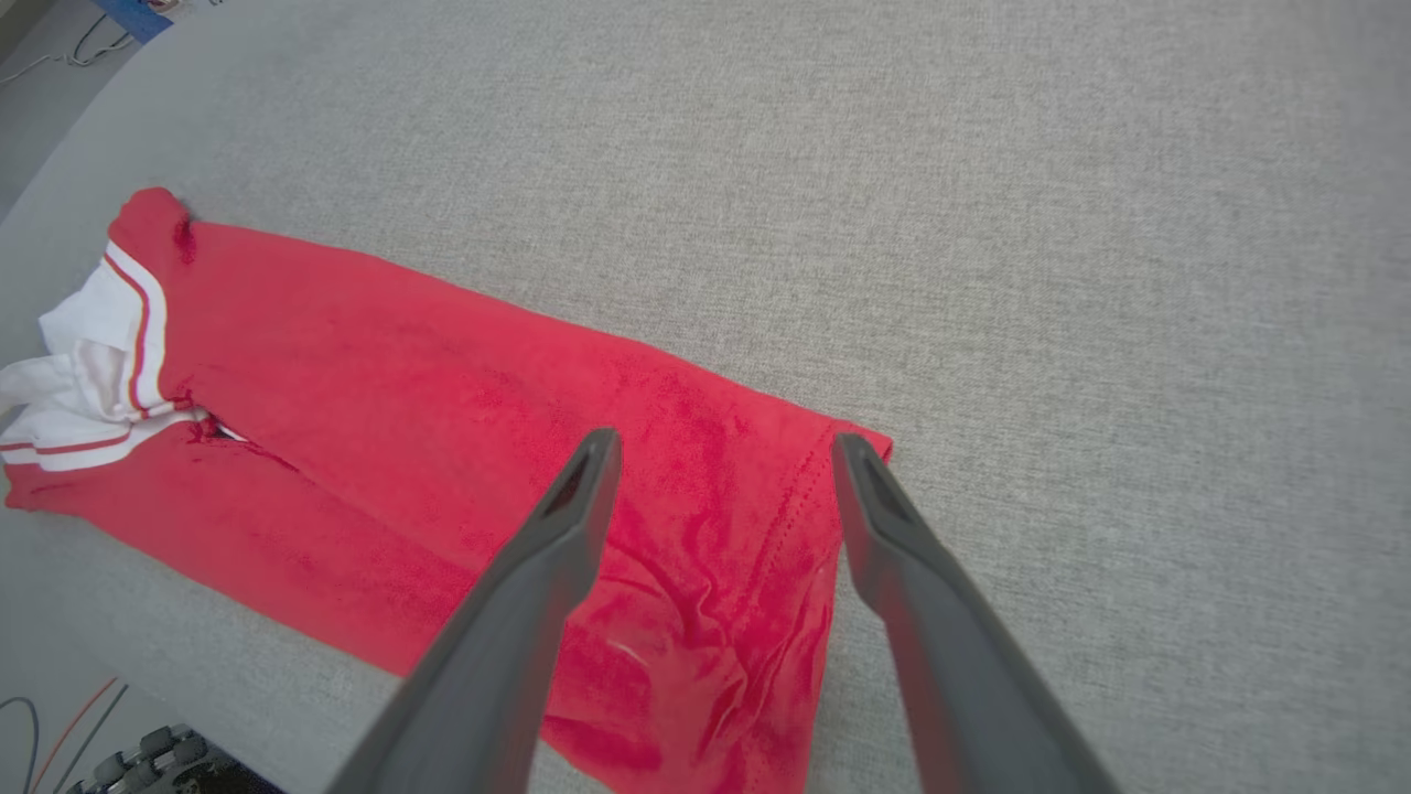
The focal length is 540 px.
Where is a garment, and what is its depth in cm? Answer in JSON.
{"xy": [331, 400], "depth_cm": 21.9}
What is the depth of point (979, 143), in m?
0.195
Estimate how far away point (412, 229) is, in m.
0.249
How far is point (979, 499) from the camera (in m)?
0.158
